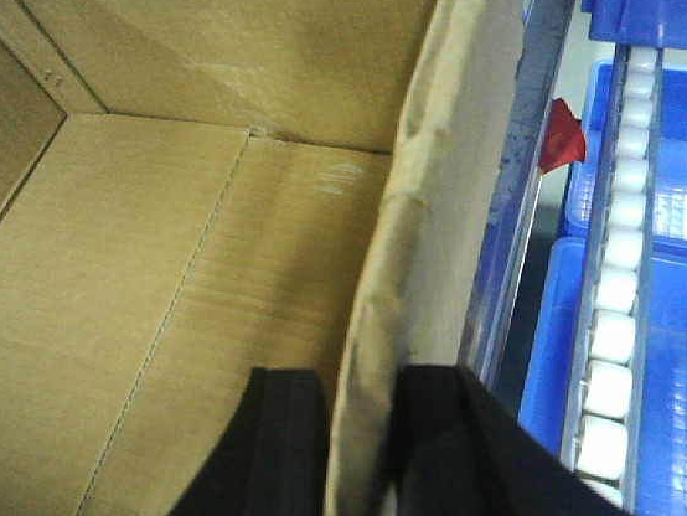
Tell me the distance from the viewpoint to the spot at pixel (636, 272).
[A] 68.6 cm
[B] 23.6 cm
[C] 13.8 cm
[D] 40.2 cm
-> [D] 40.2 cm
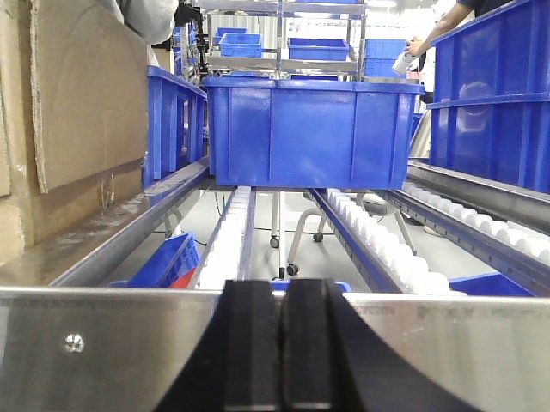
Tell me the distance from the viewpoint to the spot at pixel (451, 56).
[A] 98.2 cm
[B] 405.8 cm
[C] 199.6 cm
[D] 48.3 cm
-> [A] 98.2 cm
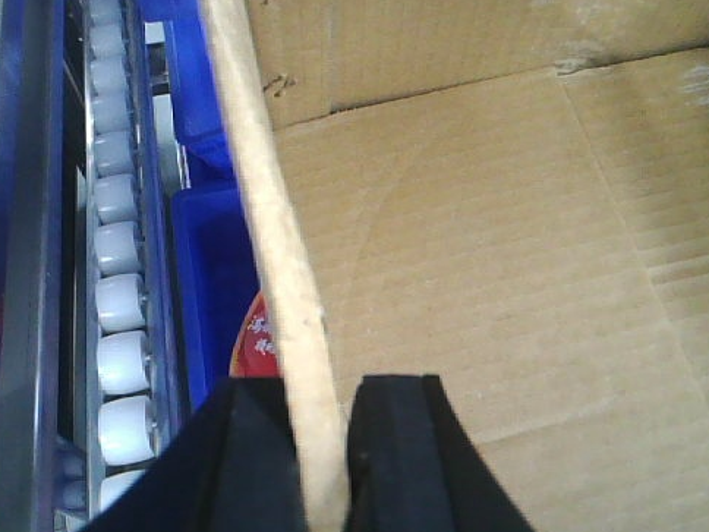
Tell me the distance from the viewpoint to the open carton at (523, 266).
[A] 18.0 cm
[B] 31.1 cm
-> [B] 31.1 cm
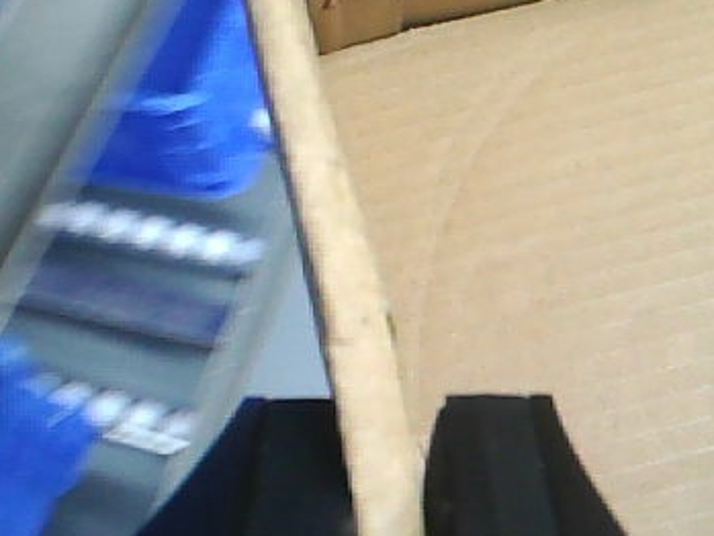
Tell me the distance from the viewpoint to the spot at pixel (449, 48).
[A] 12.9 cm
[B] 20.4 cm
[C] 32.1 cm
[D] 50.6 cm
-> [C] 32.1 cm
